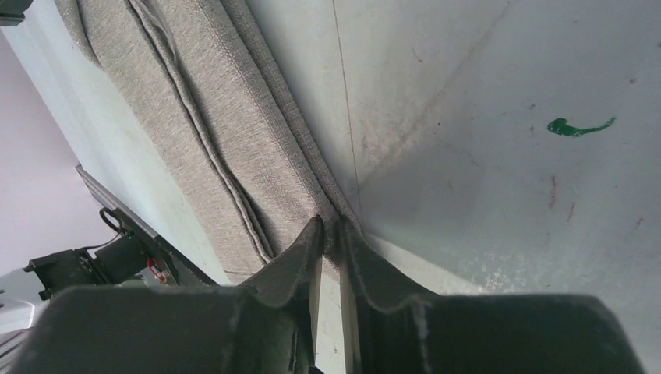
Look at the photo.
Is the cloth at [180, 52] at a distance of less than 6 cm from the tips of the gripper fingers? No.
